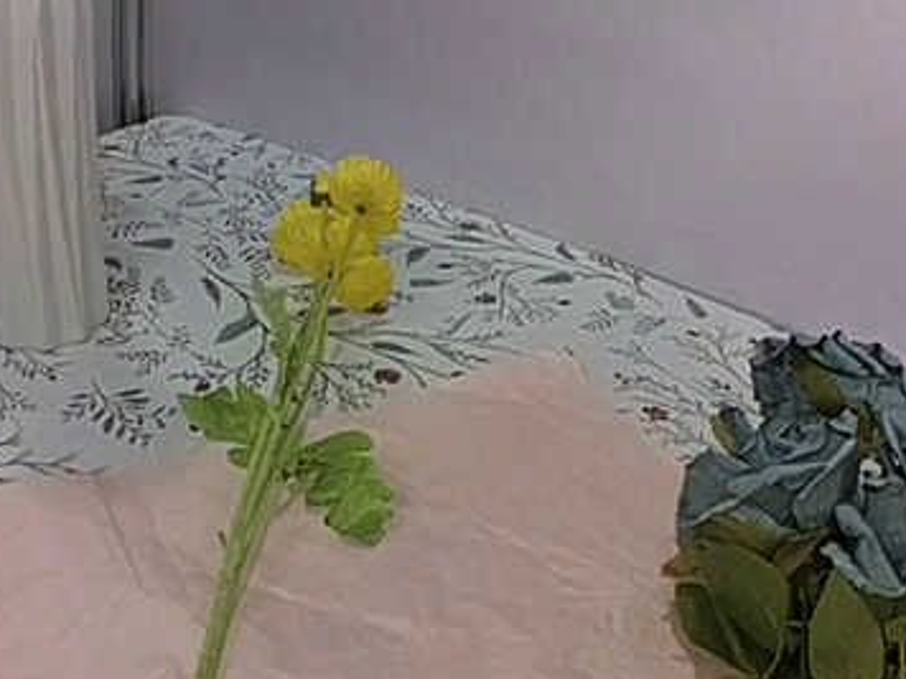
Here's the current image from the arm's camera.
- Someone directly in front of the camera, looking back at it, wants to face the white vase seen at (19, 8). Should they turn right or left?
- right
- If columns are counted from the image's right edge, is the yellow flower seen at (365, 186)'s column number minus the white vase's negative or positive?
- negative
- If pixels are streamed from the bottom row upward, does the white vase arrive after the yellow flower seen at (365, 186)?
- yes
